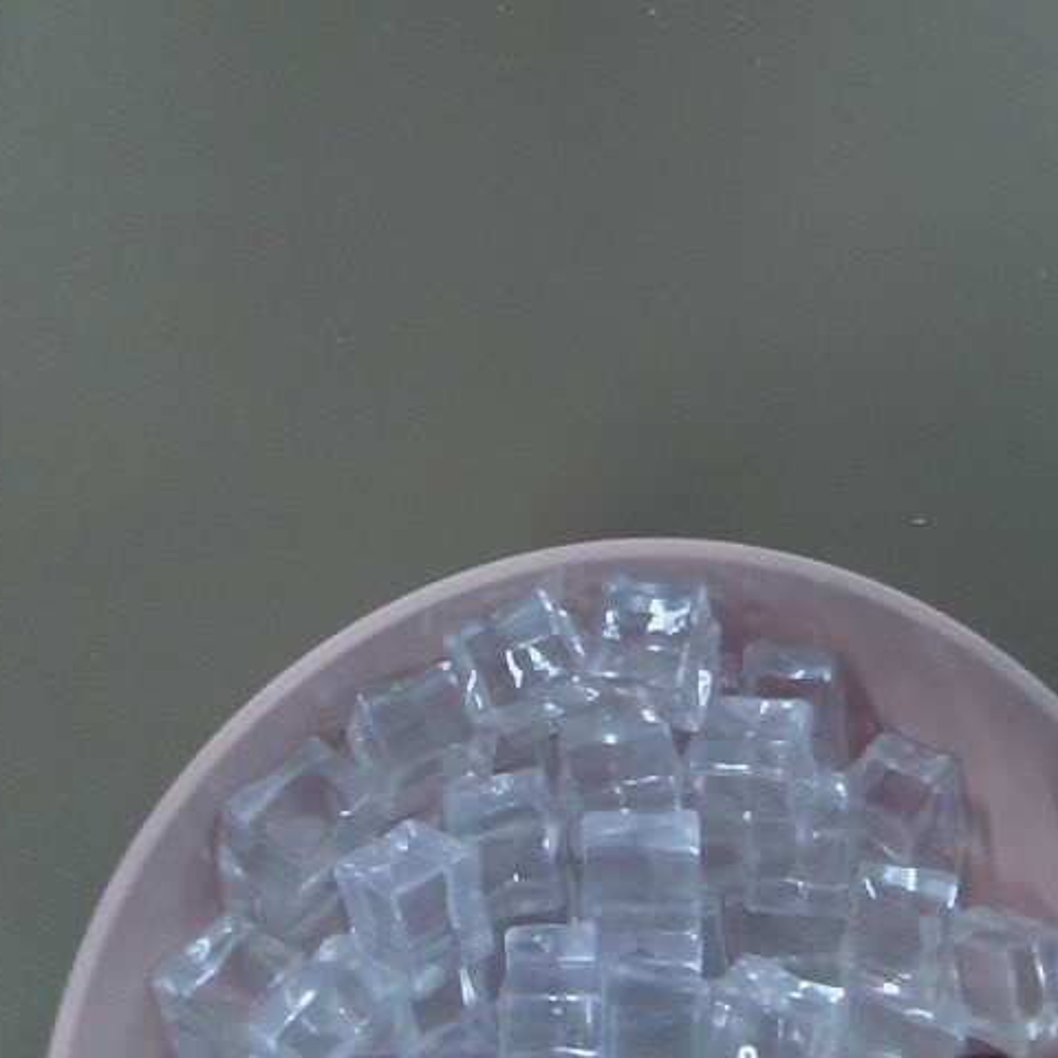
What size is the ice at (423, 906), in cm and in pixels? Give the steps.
True size ≈ 2.9 cm
Opposite edges: (383, 837), (460, 968)
Size in the image = √((460 - 383)² + (968 - 837)²) = 152 px
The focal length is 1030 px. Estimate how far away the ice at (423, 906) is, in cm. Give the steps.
Depth = focal length × true size / size in the image = 1030 × 2.9 / 152 = 19.7 cm
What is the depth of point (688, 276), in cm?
28.4
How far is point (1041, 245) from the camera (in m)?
0.29
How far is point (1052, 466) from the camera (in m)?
0.28
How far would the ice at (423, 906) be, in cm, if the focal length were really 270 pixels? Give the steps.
Depth = focal length × true size / size in the image = 270 × 2.9 / 152 = 5.2 cm
